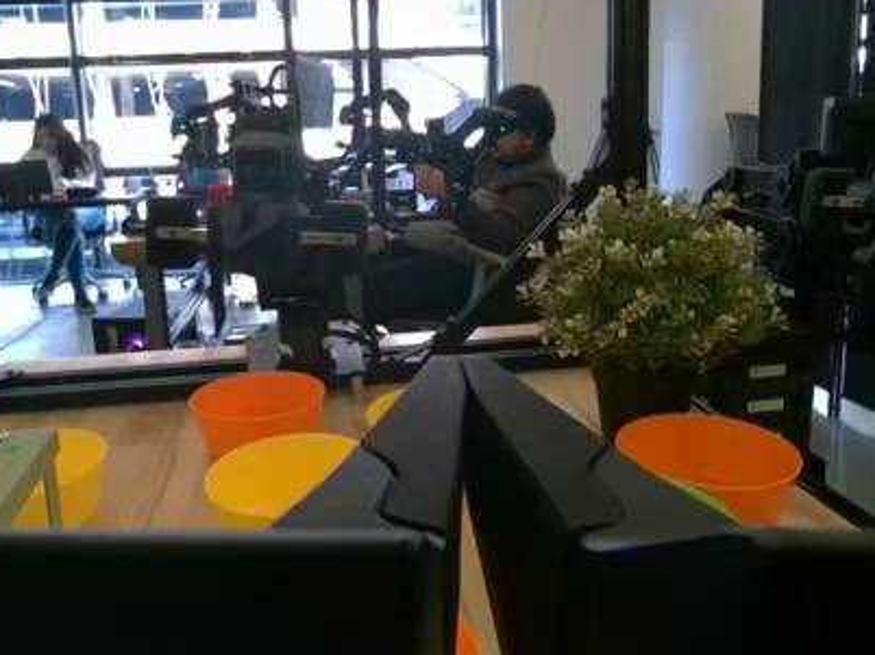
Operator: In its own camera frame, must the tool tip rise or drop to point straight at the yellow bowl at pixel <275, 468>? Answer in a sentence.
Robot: To point straight at the yellow bowl at pixel <275, 468>, the robot's hand shifts in its camera picture down.
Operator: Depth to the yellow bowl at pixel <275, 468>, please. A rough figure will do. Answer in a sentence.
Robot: The camera is separated from the yellow bowl at pixel <275, 468> by 0.53 metres.
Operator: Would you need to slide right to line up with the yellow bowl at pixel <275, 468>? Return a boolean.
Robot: False
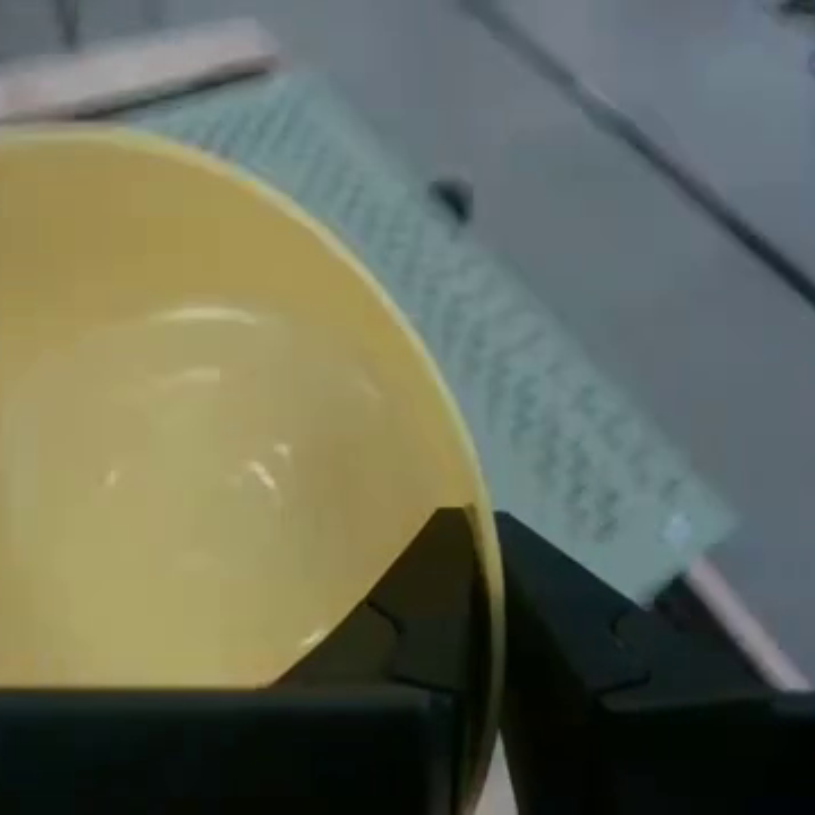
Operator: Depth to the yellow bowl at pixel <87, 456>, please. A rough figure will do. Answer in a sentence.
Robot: The camera is separated from the yellow bowl at pixel <87, 456> by 0.14 metres.
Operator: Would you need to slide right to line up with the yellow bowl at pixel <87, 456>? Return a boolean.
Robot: False
